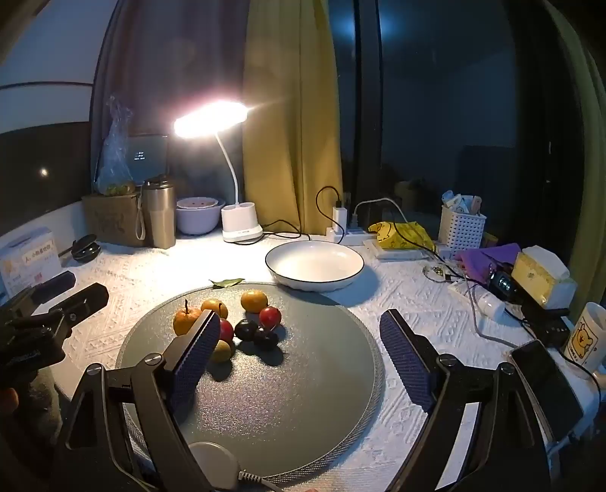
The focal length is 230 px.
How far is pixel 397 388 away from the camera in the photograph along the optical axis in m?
0.192

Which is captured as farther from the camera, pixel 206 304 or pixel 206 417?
pixel 206 304

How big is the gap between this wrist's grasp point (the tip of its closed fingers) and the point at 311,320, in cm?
18.0

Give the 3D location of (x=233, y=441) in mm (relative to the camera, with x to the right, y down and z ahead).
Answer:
(-55, 162, 138)

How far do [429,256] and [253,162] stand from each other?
489 mm

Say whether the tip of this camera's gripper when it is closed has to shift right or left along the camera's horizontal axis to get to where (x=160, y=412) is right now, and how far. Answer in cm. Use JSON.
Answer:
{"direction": "left", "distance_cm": 3.8}

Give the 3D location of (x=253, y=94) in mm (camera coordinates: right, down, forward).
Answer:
(-113, -372, 470)

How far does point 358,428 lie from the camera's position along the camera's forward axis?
0.154 metres

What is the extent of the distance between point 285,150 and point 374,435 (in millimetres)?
558

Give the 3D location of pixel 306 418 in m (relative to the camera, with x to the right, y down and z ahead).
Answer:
(0.006, 0.151, 0.166)

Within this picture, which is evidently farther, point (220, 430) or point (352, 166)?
point (352, 166)

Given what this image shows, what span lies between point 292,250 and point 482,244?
0.464m

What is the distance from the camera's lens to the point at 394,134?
560 millimetres

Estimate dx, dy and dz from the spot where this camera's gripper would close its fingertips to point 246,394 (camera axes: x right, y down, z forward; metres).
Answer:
(-0.052, 0.104, 0.058)

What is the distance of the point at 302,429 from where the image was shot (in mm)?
155

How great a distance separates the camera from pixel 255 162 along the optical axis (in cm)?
56.5

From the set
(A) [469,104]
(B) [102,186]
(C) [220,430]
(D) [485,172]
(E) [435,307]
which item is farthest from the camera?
(D) [485,172]

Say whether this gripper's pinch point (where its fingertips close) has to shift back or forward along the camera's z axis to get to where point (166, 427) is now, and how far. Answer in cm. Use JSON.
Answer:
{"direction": "back", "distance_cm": 9.2}

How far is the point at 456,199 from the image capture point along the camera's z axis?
45.0 cm

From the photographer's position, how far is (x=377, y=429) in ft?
0.499

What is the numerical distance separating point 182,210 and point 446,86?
0.847 m

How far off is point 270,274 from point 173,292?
17.6cm

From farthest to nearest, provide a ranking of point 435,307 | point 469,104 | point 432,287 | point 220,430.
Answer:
point 469,104
point 432,287
point 435,307
point 220,430

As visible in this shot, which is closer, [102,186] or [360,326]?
[360,326]

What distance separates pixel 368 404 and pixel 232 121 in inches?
20.31

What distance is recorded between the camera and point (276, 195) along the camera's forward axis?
0.599m

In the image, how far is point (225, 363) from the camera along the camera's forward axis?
221 mm
